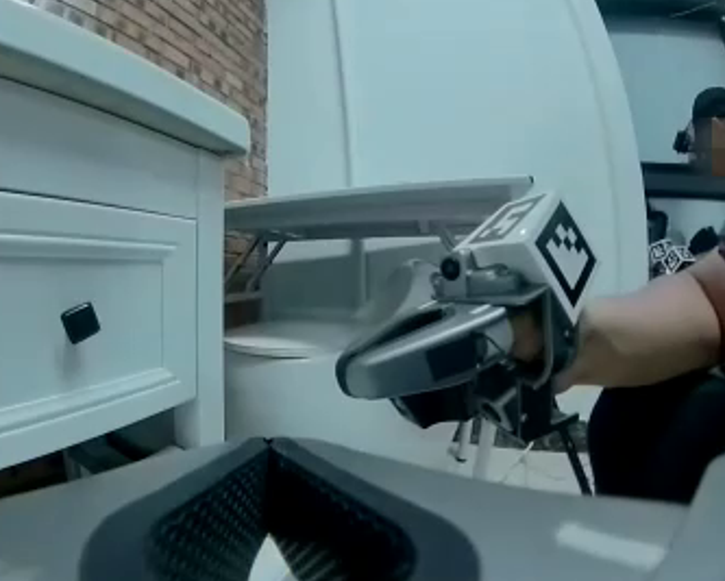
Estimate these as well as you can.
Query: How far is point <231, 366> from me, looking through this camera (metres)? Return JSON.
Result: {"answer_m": 0.716}
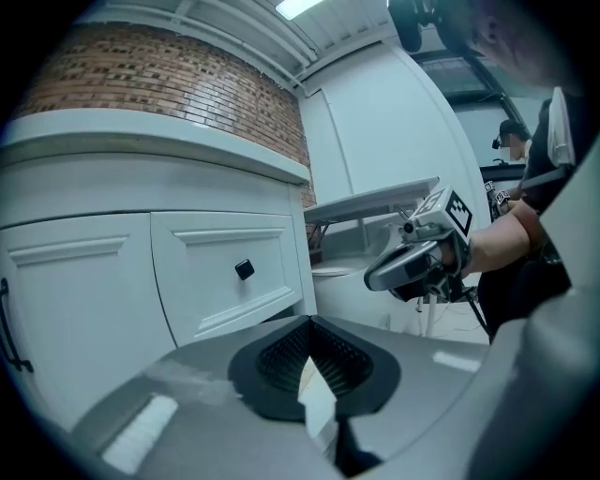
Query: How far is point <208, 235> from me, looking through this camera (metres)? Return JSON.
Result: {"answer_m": 0.205}
